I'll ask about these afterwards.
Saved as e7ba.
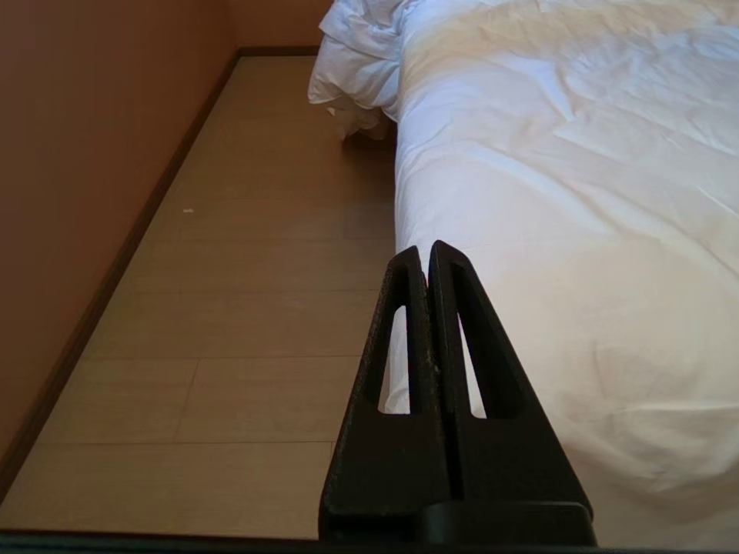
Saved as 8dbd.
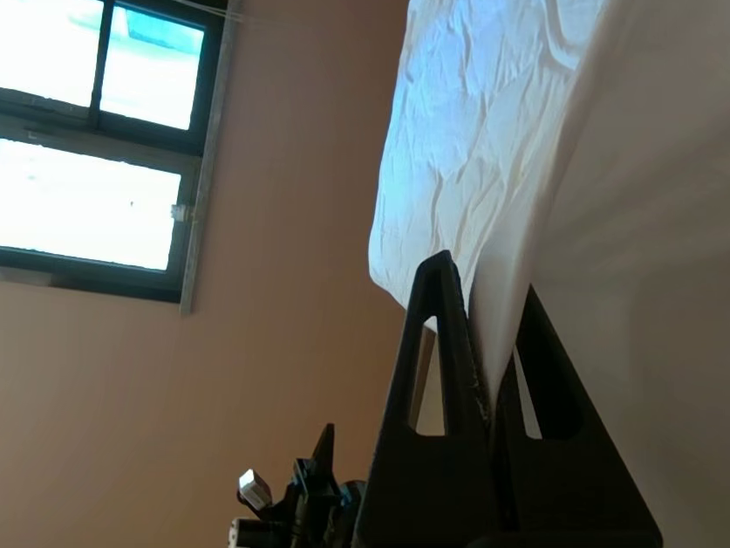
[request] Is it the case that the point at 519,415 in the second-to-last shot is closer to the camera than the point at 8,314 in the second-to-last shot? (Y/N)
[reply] Y
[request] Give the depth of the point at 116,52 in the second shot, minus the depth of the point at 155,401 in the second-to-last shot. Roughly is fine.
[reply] 115 centimeters
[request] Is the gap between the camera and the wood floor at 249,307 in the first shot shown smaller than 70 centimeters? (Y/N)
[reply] N
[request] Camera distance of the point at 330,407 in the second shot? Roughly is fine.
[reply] 243 centimeters
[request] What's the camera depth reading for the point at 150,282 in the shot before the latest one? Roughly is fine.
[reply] 129 centimeters
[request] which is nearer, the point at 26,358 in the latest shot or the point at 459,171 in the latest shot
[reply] the point at 459,171 in the latest shot
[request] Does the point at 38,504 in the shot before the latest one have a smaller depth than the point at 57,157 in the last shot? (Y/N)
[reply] Y
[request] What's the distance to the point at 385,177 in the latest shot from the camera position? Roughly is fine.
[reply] 146 centimeters
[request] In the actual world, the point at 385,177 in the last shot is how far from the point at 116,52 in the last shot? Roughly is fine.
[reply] 133 centimeters
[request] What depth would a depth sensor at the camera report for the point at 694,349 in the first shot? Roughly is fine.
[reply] 35 centimeters
